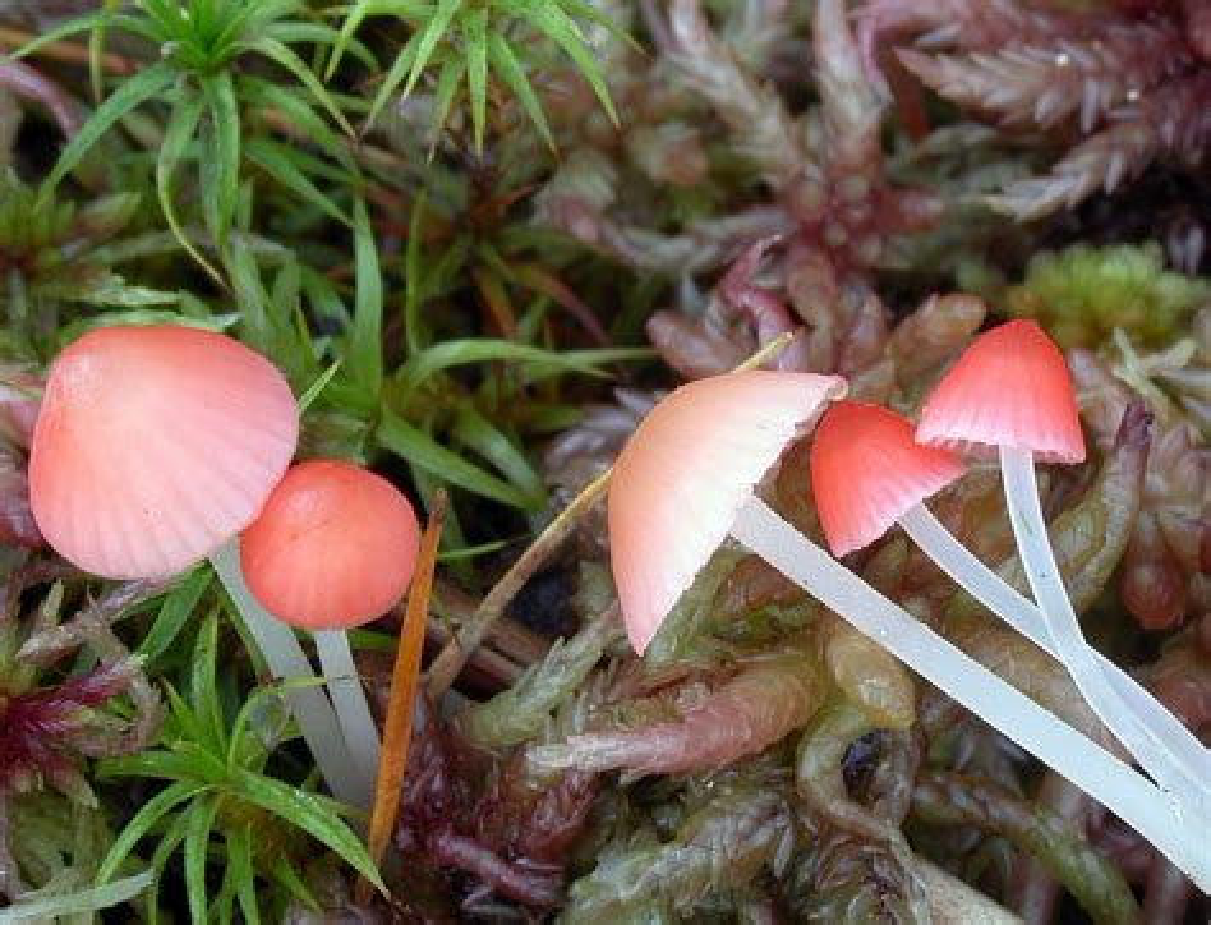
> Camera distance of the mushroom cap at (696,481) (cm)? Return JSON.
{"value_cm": 12.9}
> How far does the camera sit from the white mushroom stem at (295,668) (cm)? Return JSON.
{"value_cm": 14.9}
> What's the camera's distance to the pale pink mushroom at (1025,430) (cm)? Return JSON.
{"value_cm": 13.4}
